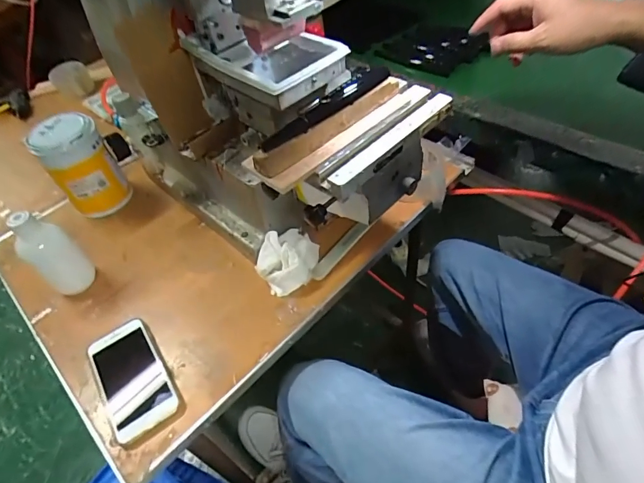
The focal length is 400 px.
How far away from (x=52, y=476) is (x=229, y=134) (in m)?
1.13

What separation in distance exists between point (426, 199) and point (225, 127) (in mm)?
337

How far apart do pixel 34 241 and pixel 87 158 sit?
6.52 inches

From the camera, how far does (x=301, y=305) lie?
56.7 cm

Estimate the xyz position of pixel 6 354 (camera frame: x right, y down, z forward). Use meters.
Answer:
(-1.043, 0.373, 1.333)

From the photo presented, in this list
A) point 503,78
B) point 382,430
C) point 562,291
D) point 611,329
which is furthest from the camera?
point 503,78

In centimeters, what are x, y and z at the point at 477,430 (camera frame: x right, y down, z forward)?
(19.2, 23.3, 49.7)

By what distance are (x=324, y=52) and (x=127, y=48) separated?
26.6 centimetres

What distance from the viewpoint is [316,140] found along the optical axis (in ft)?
1.36

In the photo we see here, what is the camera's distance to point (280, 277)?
56.7 centimetres

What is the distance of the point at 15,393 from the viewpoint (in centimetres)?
124.3

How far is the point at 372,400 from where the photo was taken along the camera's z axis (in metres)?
0.50

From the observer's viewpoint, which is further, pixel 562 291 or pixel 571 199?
pixel 571 199

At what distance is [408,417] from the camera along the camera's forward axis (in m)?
0.48

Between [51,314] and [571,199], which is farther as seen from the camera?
[571,199]

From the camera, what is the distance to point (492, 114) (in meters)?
0.67

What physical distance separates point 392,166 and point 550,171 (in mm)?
347

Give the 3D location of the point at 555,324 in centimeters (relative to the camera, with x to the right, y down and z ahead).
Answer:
(32.7, 11.7, 56.4)

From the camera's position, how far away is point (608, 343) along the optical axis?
514 mm

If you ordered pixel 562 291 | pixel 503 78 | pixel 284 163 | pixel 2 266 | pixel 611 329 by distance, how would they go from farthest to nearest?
1. pixel 503 78
2. pixel 2 266
3. pixel 562 291
4. pixel 611 329
5. pixel 284 163

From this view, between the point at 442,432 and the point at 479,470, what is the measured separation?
0.170ft

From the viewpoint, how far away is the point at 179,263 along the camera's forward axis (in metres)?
0.64

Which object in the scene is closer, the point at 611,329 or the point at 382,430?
the point at 382,430
